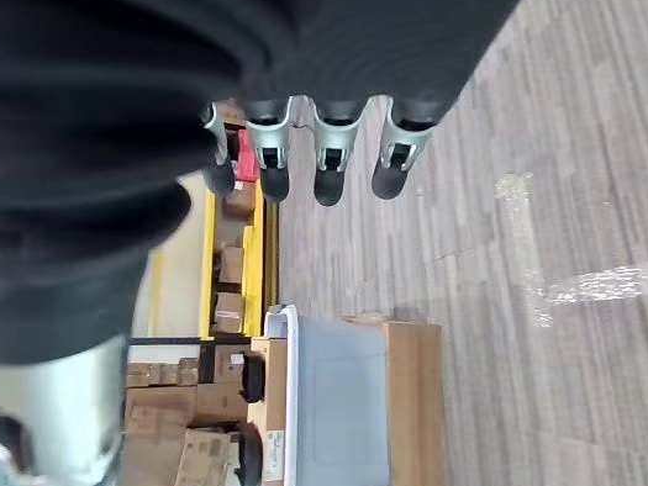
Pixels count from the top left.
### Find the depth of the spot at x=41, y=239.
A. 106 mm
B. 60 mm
B

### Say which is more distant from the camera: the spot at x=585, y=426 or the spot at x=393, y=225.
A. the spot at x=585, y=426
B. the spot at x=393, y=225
B

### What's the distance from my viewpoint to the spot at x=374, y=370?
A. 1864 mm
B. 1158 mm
B

